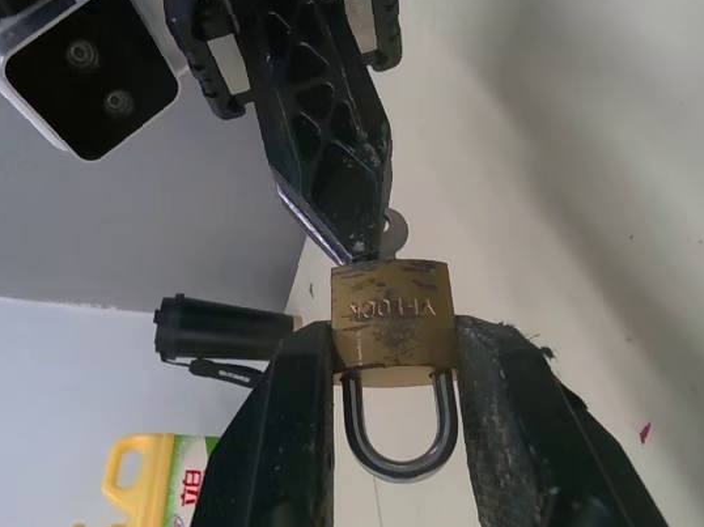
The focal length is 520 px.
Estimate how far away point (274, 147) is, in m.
0.12
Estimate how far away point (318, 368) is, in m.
0.08
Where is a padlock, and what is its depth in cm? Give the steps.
Pixel: (394, 328)
Opposite edges: (389, 261), (404, 481)
Size in pixels = sqrt((404 - 389)^2 + (481 - 261)^2) = 221 px
Physical size: about 4.2 cm
Distance from the camera = focal length * physical size / size in pixels = 520 * 4.2 / 221 = 9.9 cm
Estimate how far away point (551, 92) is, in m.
0.22
